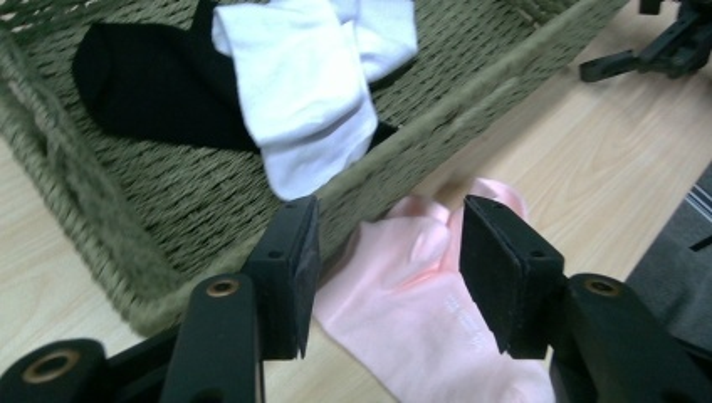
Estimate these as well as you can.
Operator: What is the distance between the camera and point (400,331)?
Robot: About 224 mm.
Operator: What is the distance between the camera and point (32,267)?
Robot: About 207 mm.
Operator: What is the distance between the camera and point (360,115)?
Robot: About 241 mm.
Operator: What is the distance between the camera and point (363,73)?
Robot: About 252 mm.
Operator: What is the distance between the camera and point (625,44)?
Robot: About 367 mm.
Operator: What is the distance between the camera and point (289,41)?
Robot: About 253 mm.
